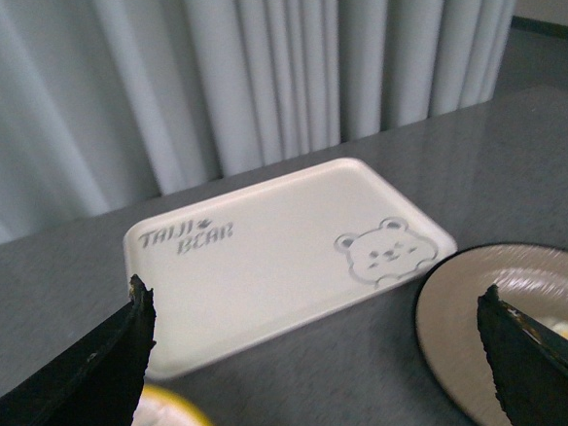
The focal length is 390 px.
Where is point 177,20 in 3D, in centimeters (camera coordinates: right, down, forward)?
(-14.4, -25.9, 52.7)

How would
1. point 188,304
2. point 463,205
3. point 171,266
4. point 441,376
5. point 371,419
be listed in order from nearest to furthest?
point 441,376, point 371,419, point 188,304, point 171,266, point 463,205

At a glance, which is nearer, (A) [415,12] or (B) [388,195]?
(B) [388,195]

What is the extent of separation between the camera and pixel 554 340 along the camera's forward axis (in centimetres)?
8.0

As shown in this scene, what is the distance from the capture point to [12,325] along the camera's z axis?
0.434m

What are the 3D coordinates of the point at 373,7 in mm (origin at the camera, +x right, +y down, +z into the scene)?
(134, -306, 587)

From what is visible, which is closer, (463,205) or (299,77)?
(463,205)

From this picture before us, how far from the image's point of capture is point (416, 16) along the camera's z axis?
24.36 inches

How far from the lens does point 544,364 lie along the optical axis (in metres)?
0.076

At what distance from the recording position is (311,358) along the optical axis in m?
0.372

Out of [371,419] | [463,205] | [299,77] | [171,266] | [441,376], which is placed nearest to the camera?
[441,376]

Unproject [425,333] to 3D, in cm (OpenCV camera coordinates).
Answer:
(12.0, 10.2, 32.6)

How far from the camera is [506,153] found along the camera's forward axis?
63.0 cm

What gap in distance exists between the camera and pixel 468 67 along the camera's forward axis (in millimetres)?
726

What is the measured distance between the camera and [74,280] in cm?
48.6

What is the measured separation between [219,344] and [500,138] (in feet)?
1.899

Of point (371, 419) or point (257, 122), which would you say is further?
point (257, 122)

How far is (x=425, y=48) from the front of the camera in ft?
2.135

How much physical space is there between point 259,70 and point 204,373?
413 millimetres

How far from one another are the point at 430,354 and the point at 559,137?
543mm

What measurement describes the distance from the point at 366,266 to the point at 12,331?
411mm

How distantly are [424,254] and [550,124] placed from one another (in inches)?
17.06

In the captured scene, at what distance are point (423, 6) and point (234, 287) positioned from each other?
51.3 centimetres
